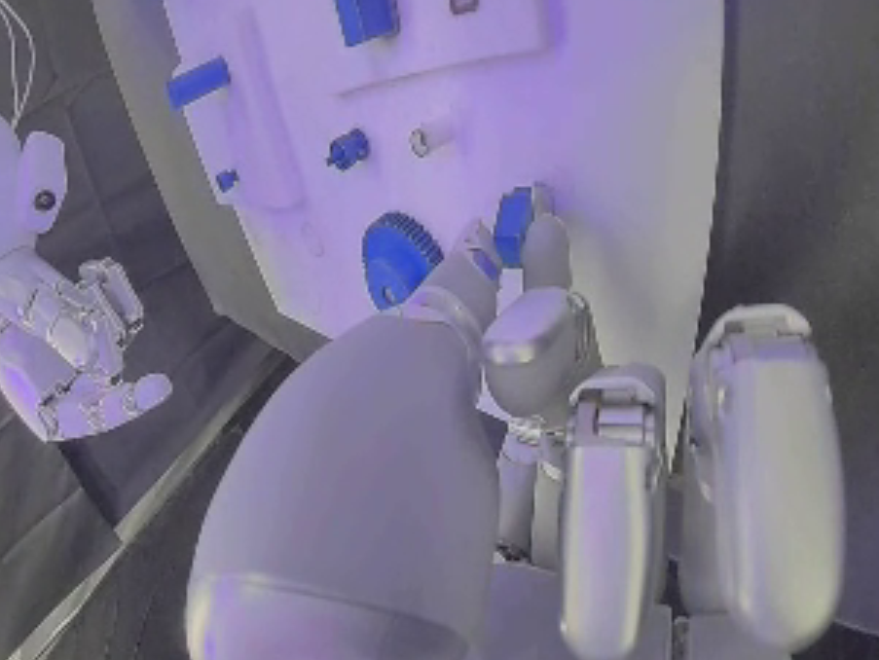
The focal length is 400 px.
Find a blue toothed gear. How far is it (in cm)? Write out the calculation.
Position in the image: (398, 252)
Edge pixels: (368, 282), (422, 228)
Apparent size = sqrt((422 - 368)^2 + (282 - 228)^2) = 76 px
Actual size ≈ 3.9 cm
Depth = focal length * actual size / apparent size = 400 * 3.9 / 76 = 20.5 cm
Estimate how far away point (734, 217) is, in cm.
10.8
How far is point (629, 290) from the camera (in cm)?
14.0
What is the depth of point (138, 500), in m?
0.917
